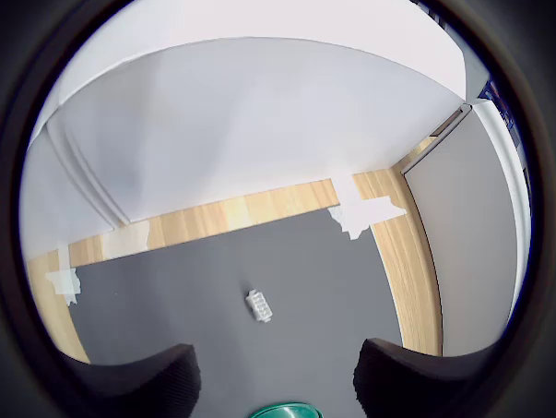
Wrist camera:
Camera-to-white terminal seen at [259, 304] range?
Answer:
20.7 cm
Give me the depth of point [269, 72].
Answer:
11.0 cm
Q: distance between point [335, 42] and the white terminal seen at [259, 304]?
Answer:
20.2 cm
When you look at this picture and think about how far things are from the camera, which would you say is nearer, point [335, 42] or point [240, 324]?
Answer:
Point [335, 42]
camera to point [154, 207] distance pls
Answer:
20.9 cm
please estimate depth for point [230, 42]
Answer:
8.2 cm
